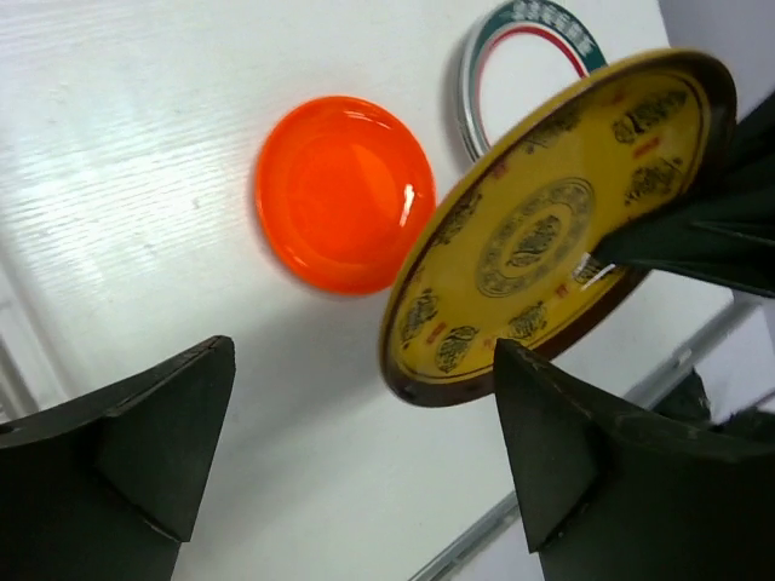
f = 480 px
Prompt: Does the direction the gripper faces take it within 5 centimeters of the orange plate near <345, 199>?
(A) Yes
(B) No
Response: (B)

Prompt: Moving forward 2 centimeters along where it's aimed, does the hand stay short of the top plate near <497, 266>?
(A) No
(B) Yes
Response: (B)

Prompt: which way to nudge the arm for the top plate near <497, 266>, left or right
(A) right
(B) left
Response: (A)

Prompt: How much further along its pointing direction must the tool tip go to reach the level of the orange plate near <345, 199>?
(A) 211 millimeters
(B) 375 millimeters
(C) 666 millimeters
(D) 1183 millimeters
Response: (A)

